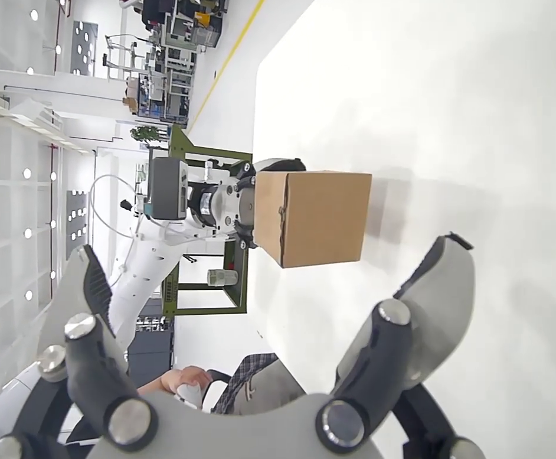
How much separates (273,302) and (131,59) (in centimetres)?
662.4

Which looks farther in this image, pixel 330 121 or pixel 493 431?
pixel 330 121

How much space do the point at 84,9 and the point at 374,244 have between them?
7926 millimetres

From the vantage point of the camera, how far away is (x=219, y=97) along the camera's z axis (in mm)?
4118

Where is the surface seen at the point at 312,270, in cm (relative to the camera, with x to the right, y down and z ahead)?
(4.7, 6.3, 42.9)

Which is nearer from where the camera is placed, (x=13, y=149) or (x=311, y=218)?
(x=311, y=218)

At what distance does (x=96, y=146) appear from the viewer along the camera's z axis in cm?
599.7

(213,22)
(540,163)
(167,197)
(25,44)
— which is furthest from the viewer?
(25,44)

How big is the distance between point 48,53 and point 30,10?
2.634 ft

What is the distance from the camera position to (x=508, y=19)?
18.9 cm

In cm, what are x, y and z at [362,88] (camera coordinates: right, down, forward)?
(9.4, -15.9, 32.7)

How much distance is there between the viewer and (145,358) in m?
4.054

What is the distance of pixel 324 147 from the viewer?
15.81 inches

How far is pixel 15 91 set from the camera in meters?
4.085

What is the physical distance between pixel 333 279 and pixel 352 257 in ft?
0.381

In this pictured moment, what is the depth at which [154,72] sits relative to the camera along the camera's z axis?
524.1 cm

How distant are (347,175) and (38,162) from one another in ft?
23.981

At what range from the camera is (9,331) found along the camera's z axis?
4.516 m

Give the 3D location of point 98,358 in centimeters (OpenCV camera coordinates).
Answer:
(-4.7, 3.3, 6.7)

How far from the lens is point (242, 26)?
319.9 cm

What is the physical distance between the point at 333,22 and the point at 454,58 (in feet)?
0.693

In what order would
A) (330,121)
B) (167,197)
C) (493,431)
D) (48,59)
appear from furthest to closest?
(48,59)
(330,121)
(167,197)
(493,431)
